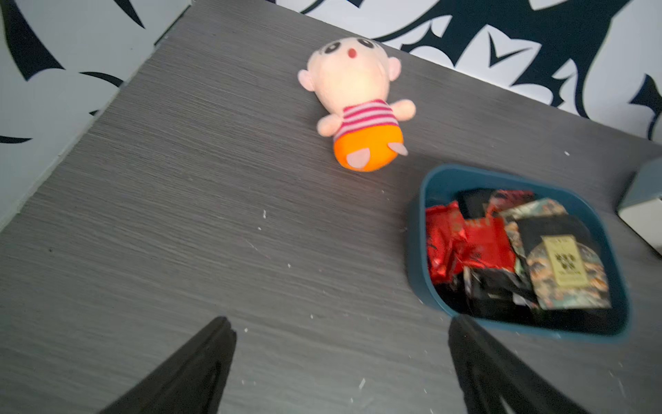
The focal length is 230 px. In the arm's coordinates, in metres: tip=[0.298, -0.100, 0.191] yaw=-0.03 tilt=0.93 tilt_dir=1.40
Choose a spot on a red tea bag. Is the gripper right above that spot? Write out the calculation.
Red tea bag: at (444, 220)
Where the gripper would land: (305, 324)
Gap right in the picture ≈ 0.152 m
Gap up in the picture ≈ 0.102 m
Picture right, in the arm's axes = (cos(yaw), sin(yaw)) = (cos(-0.03), sin(-0.03)) = (1.000, -0.030)
Picture up, in the arm's axes = (-sin(yaw), cos(yaw)) = (0.030, 1.000)
Move = gap right * picture right + gap up * picture up = 0.152 * (1.000, -0.030) + 0.102 * (0.030, 1.000) = (0.155, 0.097) m
New position = tip + move = (0.298, -0.100) + (0.155, 0.097) = (0.453, -0.003) m
Distance to move = sqrt(0.155^2 + 0.097^2) = 0.183 m
Lined up (within 0.02 m)? 0.183 >= 0.02, so no
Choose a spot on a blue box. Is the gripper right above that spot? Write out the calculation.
Blue box: at (605, 325)
Where the gripper would land: (305, 324)
Gap right in the picture ≈ 0.307 m
Gap up in the picture ≈ -0.002 m
Picture right, in the arm's axes = (cos(yaw), sin(yaw)) = (cos(-0.03), sin(-0.03)) = (1.000, -0.030)
Picture up, in the arm's axes = (-sin(yaw), cos(yaw)) = (0.030, 1.000)
Move = gap right * picture right + gap up * picture up = 0.307 * (1.000, -0.030) + (-0.002) * (0.030, 1.000) = (0.307, -0.011) m
New position = tip + move = (0.298, -0.100) + (0.307, -0.011) = (0.605, -0.111) m
Distance to move = sqrt(0.307^2 + (-0.011)^2) = 0.307 m
Lined up (within 0.02 m)? 0.307 >= 0.02, so no
